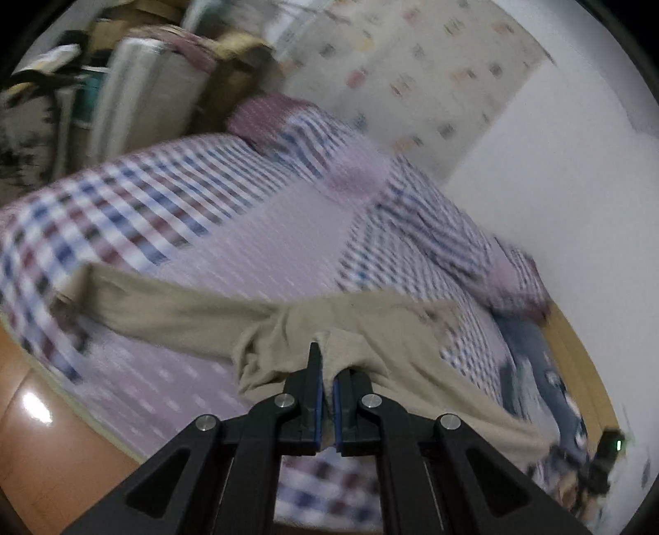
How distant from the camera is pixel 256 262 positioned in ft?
1.28

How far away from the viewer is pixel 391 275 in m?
0.70

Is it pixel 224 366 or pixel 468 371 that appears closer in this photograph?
pixel 224 366

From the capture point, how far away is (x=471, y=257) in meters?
1.01

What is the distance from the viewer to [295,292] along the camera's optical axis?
0.40 meters

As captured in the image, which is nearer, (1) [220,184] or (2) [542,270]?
(1) [220,184]

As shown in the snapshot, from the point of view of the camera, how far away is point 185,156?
49.1 centimetres

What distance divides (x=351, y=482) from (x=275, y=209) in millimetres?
567

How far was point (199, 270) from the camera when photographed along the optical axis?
0.31 meters

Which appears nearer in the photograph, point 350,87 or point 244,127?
point 244,127

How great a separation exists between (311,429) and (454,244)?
3.646 ft

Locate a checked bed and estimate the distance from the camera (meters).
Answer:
[164,206], 0.342 meters

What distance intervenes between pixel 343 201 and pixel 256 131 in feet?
1.36

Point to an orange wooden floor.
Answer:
[41, 431]

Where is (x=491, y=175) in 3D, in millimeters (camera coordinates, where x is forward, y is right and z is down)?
(1196, 1017, -677)

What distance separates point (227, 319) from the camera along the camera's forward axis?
267mm

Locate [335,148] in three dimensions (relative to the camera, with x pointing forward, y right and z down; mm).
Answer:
(879, 41, -532)

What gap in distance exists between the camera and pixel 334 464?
0.868ft

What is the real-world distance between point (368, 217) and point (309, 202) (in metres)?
0.28

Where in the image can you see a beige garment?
(370, 325)
